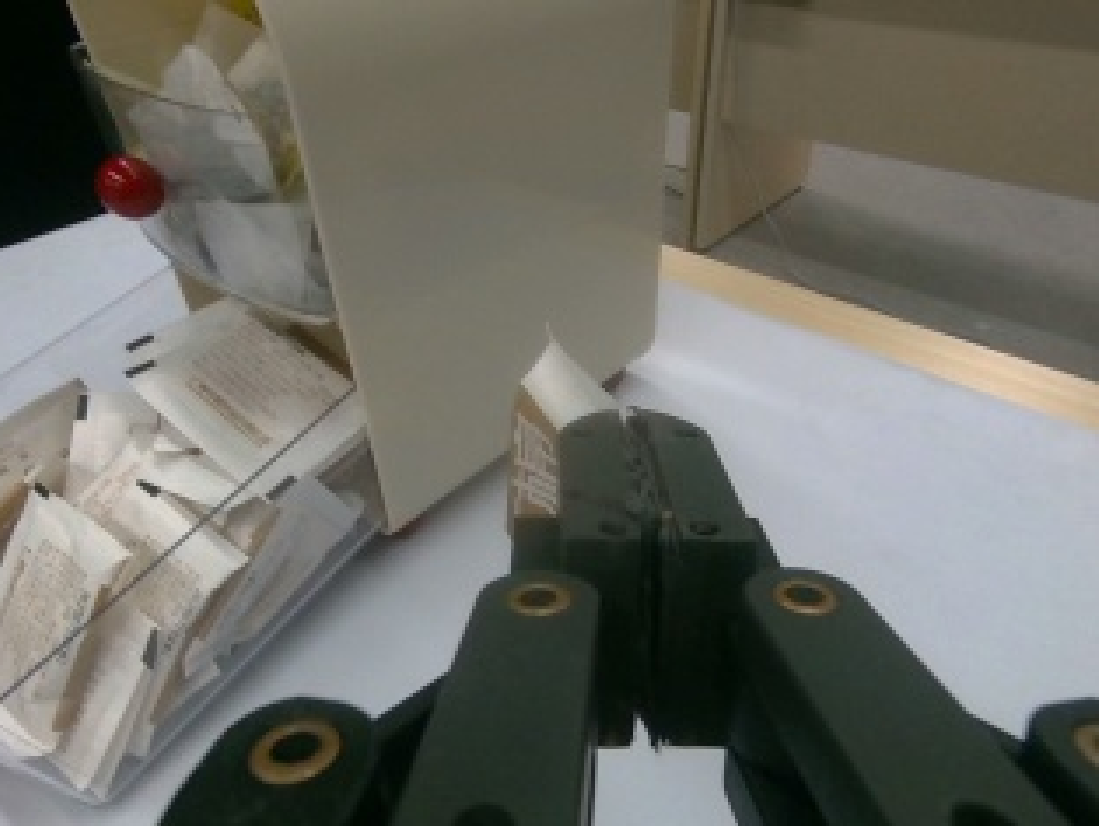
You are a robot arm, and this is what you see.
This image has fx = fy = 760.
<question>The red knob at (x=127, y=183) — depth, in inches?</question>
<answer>8.3 inches.</answer>
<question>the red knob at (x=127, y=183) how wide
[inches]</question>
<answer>0.7 inches.</answer>
